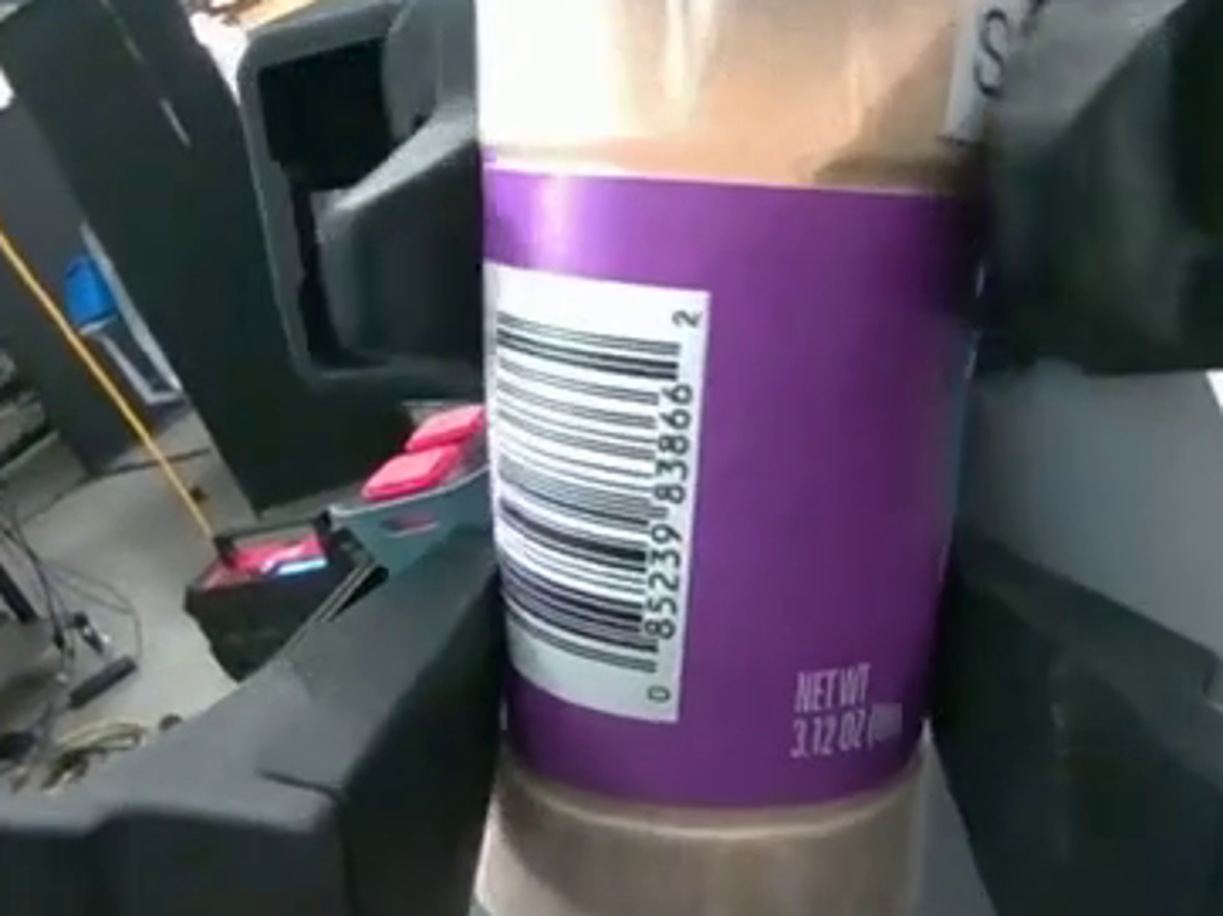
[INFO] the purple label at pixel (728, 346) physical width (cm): 3.7
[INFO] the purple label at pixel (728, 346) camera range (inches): 3.0
